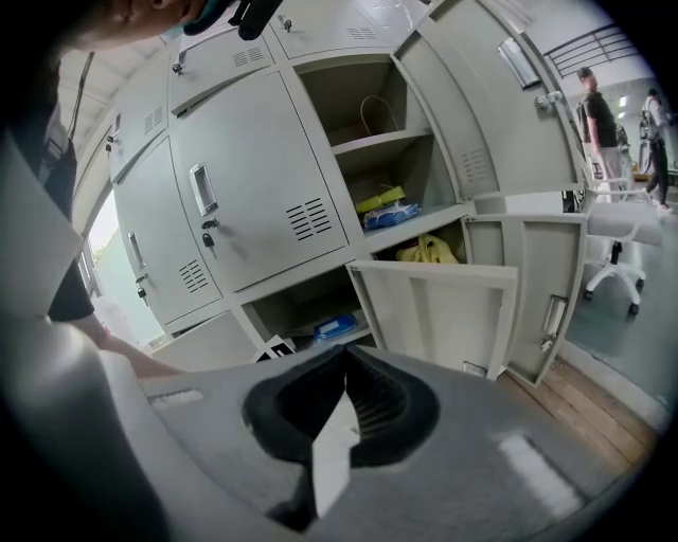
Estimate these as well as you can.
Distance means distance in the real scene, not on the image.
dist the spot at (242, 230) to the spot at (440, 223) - 0.41 metres
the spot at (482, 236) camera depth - 0.29 metres
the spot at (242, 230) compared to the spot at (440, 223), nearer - the spot at (242, 230)
